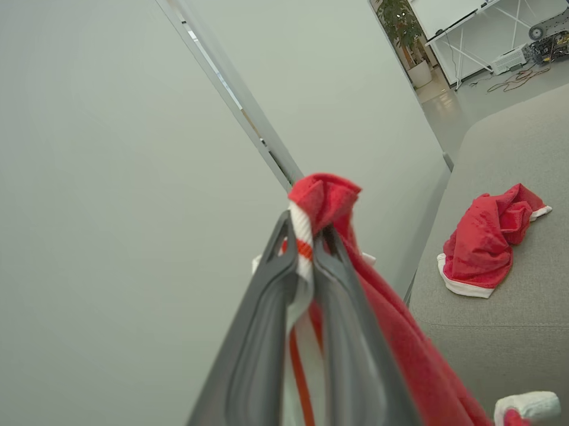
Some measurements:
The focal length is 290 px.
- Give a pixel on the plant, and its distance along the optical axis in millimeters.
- column 403, row 24, 3699 millimeters
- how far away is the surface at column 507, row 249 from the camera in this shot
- 486 millimeters
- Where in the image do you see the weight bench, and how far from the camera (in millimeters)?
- can't see any weight bench
